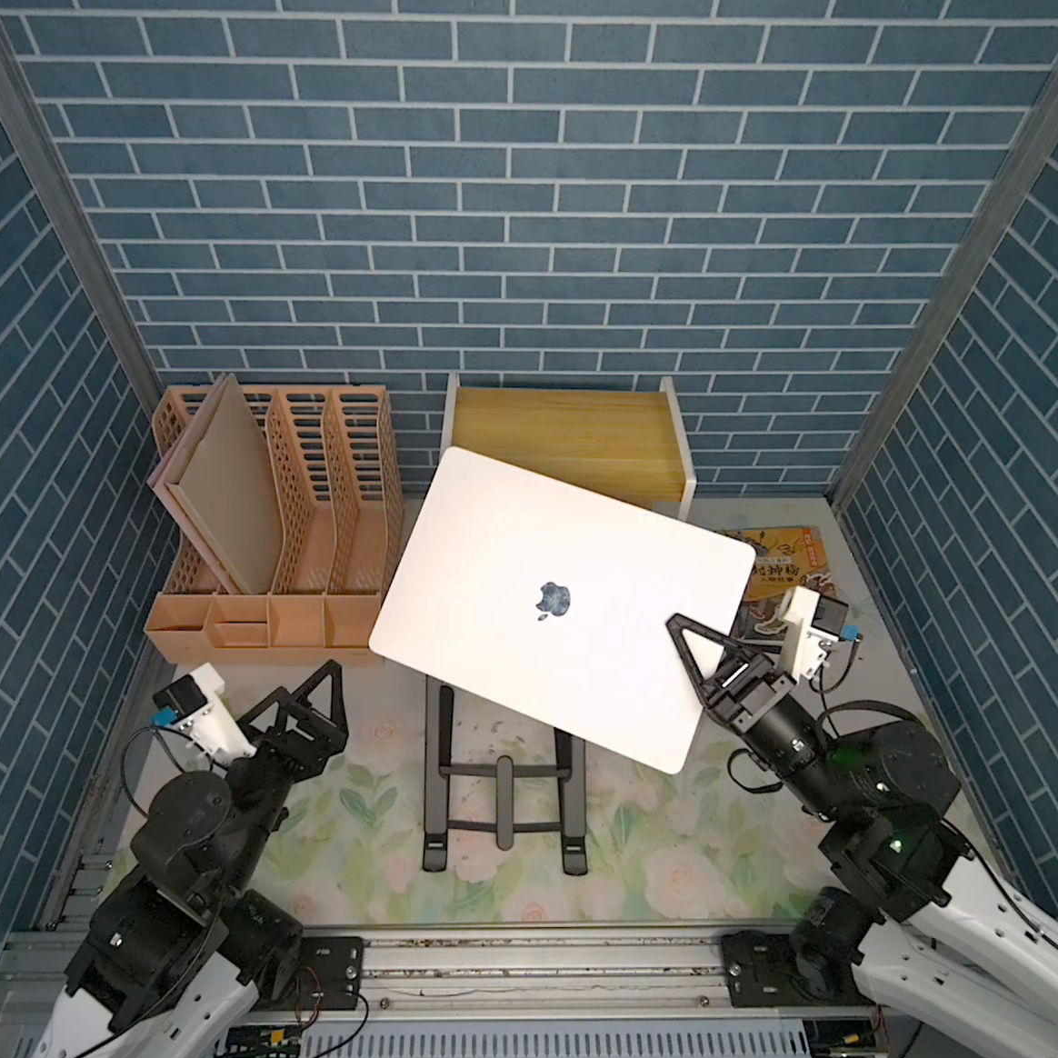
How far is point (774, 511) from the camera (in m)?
1.22
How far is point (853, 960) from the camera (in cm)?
62.9
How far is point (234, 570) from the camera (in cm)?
94.7
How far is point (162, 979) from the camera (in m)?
0.47
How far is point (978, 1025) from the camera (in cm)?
55.7
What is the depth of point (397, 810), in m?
0.87
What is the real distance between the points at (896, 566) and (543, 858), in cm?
76.0
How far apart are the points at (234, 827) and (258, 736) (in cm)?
9.2
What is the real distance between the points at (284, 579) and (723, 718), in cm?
72.7
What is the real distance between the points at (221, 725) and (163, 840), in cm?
12.8
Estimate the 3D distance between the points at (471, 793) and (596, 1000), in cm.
27.1
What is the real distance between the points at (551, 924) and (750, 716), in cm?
42.7
